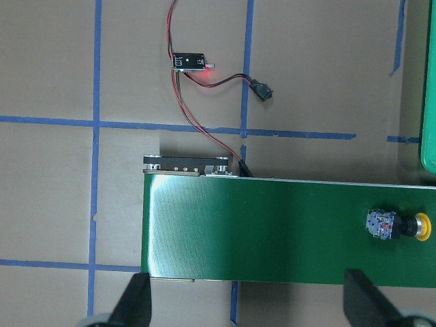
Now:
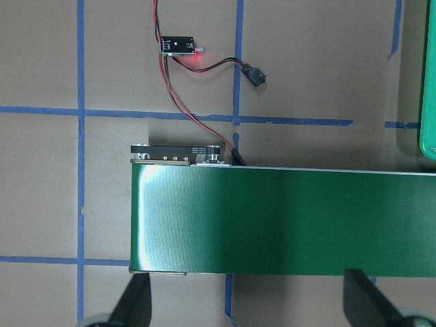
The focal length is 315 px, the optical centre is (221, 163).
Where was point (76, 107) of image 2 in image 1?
[91, 118]
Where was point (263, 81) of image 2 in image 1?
[270, 96]
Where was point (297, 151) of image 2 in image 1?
[302, 163]
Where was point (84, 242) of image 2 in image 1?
[95, 248]
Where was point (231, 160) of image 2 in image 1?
[239, 171]
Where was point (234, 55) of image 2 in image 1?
[243, 71]
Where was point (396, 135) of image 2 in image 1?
[398, 149]
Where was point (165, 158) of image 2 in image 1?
[175, 169]
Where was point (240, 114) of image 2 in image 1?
[247, 127]
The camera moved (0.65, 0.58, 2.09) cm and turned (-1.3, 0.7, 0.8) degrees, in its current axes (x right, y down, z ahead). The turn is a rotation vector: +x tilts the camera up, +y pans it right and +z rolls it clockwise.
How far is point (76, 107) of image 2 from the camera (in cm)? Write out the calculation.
Same point in image 1: (91, 118)
Lens distortion: small
Corrected for the turn = (91, 118) rotated by (1.3, -0.7, -0.8) degrees = (85, 112)
Parallax in x = 85 - 76 = 9 px, too small to triangulate
Depth by eye ≈ 49.1 cm
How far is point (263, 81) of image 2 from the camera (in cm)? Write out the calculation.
Same point in image 1: (270, 96)
Lens distortion: small
Corrected for the turn = (270, 96) rotated by (1.3, -0.7, -0.8) degrees = (265, 88)
Parallax in y = 88 - 81 = 7 px, too small to triangulate
Depth by eye ≈ 48.8 cm
